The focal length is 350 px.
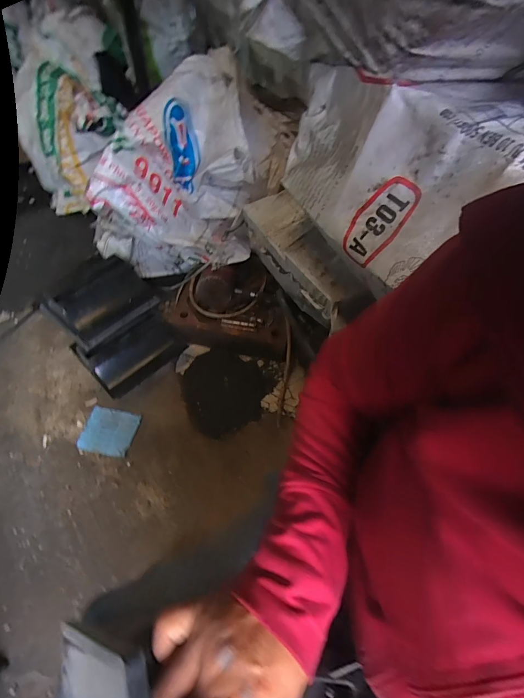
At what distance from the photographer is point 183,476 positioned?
0.860m

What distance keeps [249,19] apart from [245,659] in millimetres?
849

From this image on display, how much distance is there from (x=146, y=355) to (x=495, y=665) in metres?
0.916

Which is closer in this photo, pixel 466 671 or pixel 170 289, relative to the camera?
pixel 466 671

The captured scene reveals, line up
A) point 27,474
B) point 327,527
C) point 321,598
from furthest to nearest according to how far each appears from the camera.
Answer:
point 27,474 > point 327,527 > point 321,598

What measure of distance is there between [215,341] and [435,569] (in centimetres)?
88.8

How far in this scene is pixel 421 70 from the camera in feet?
1.580

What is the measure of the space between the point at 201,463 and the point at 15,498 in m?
0.453

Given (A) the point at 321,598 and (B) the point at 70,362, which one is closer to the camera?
(A) the point at 321,598

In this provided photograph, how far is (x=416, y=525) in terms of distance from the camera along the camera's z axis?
21.7 centimetres

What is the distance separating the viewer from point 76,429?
3.031 feet

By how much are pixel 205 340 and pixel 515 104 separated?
0.826 meters

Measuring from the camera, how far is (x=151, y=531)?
796mm

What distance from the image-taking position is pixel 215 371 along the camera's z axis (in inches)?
40.63

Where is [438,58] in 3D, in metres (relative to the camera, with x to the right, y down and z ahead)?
(0.231, -0.381, 0.456)

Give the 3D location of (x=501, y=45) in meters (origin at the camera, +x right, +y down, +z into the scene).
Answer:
(0.293, -0.371, 0.427)

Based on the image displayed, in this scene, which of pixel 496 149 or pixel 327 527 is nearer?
pixel 327 527

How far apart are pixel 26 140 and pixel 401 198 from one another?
1.594 metres

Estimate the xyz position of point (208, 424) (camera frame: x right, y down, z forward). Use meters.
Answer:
(-0.145, 0.203, 0.933)

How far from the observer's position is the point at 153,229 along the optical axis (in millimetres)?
959

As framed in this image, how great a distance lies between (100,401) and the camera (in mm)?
961

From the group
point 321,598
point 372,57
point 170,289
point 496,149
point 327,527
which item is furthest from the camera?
point 170,289

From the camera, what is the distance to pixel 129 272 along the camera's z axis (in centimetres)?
99.3
